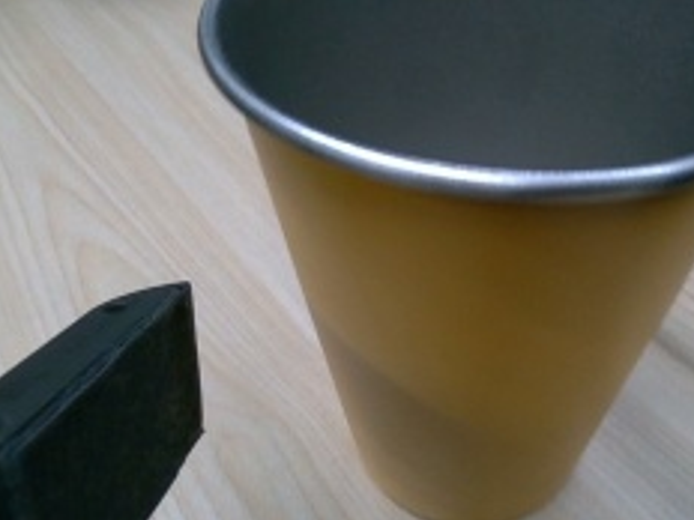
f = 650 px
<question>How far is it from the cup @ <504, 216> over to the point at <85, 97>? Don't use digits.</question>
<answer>Twenty-seven centimetres.</answer>
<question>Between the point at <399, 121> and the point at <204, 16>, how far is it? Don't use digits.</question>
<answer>Six centimetres.</answer>
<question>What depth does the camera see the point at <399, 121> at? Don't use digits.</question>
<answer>Fourteen centimetres.</answer>
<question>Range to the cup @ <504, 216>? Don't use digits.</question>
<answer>Seven centimetres.</answer>
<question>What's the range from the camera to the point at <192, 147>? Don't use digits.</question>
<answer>Twenty-six centimetres.</answer>
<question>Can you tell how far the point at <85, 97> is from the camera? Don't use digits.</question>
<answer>Thirty centimetres.</answer>
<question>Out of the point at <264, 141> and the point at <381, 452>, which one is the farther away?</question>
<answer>The point at <381, 452>.</answer>
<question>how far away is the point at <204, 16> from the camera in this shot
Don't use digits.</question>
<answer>Nine centimetres.</answer>
